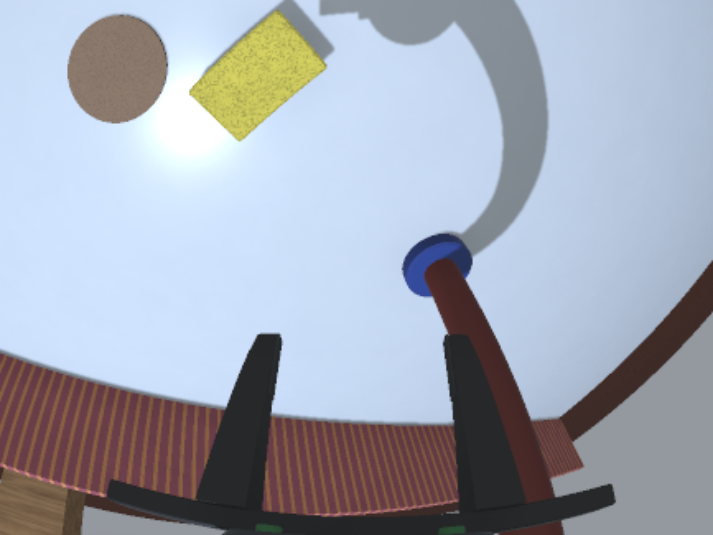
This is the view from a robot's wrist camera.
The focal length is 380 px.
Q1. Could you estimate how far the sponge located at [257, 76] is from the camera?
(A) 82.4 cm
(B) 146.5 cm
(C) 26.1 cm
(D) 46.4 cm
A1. C

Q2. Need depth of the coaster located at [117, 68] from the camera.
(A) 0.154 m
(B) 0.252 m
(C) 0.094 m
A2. B

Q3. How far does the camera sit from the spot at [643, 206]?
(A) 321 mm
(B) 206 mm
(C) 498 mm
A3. C

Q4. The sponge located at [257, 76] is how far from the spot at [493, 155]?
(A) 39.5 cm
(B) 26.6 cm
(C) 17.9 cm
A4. B

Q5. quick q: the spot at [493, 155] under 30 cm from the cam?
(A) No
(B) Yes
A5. A

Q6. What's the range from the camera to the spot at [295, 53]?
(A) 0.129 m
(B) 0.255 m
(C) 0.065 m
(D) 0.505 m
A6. B

